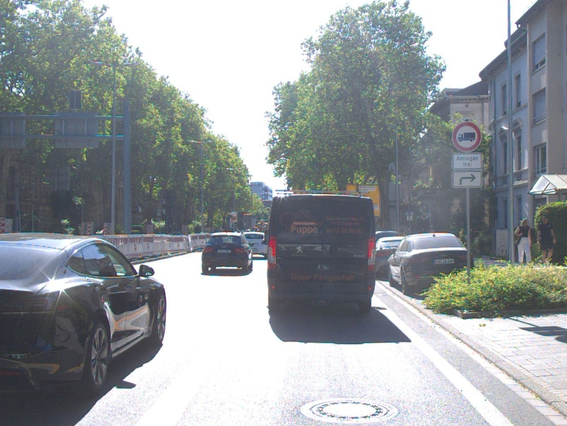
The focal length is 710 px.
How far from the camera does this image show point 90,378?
20.5 ft

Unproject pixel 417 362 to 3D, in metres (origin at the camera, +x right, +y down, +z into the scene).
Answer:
(1.57, 1.67, 8.27)

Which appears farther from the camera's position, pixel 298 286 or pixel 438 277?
pixel 438 277

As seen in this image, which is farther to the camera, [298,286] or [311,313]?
[311,313]

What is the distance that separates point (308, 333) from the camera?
35.6ft

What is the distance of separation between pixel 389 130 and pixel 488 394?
46987 millimetres

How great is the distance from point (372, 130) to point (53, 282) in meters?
45.4

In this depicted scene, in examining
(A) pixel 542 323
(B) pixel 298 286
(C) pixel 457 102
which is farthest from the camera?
(C) pixel 457 102

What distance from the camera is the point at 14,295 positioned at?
5.55 m

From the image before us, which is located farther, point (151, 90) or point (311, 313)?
point (151, 90)

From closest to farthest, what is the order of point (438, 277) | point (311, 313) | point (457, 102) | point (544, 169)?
point (311, 313), point (438, 277), point (544, 169), point (457, 102)

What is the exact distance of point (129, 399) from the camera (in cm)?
669

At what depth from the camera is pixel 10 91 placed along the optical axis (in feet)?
167

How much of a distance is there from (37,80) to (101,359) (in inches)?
1671

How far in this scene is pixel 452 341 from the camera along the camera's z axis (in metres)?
9.92

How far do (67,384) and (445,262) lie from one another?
1272 centimetres

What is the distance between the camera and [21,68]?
4592cm

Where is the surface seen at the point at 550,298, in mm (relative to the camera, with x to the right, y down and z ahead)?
(4798, 1457, 12550)

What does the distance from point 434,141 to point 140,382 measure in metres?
46.1

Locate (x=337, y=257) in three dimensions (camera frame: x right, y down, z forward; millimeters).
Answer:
(984, 761, 12797)

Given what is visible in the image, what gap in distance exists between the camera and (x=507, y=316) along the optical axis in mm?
12207

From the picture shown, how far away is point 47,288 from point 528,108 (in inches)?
1505

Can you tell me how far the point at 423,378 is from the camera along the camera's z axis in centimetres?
748
